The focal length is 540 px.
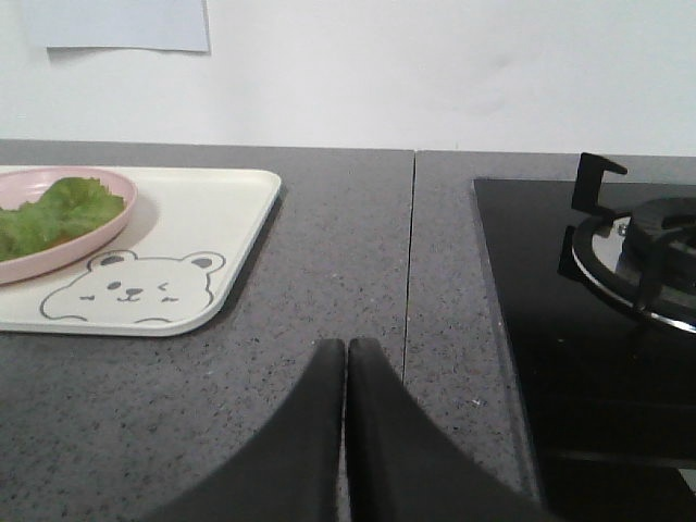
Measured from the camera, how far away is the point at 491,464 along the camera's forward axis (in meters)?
0.25

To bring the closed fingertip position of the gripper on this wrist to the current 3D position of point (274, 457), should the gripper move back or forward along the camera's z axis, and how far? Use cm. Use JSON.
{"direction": "back", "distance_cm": 4.8}

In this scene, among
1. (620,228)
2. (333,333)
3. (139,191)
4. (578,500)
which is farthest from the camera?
(139,191)

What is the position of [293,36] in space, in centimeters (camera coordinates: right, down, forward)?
(-6.4, -23.5, 61.3)

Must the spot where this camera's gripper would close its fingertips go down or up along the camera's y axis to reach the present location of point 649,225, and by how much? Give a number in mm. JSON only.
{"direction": "up", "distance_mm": 42}

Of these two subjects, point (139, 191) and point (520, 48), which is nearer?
point (139, 191)

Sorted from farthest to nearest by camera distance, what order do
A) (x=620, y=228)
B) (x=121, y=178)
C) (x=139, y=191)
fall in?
(x=139, y=191)
(x=121, y=178)
(x=620, y=228)

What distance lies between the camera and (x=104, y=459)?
10.20 inches

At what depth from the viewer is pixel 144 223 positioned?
18.77 inches

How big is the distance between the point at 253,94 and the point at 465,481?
634mm

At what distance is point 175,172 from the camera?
56.6 centimetres

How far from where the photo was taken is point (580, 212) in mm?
478

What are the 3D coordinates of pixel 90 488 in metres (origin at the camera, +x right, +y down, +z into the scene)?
(-0.117, 0.111, 0.245)

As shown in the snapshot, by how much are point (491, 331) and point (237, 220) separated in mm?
249

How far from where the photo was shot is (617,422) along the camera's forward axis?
26.9 centimetres

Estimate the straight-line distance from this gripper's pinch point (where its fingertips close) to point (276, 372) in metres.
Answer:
0.20

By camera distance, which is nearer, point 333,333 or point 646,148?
point 333,333

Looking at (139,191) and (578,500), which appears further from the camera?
(139,191)

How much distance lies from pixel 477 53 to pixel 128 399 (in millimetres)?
500

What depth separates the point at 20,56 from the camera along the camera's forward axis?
0.66 metres

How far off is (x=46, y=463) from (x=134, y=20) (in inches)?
20.49

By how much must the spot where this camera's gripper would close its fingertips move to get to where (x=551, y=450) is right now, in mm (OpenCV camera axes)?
(95, 68, 135)

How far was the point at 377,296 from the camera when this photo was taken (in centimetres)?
37.7

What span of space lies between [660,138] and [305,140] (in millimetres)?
414

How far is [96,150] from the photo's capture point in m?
0.67

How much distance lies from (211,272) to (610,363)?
273mm

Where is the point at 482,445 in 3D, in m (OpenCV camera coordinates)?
(0.065, 0.099, 0.263)
